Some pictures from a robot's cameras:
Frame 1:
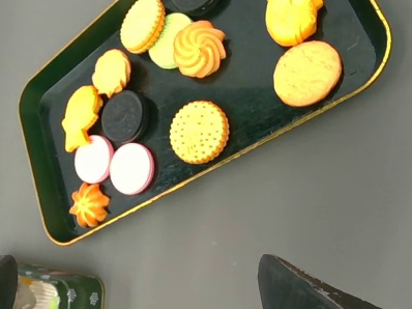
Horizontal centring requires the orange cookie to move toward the left.
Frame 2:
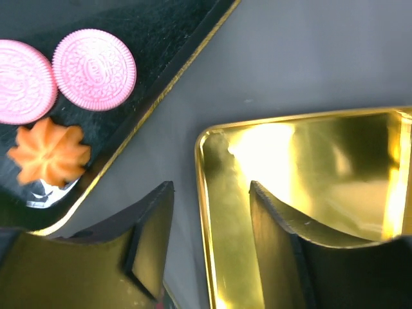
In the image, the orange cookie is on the left.
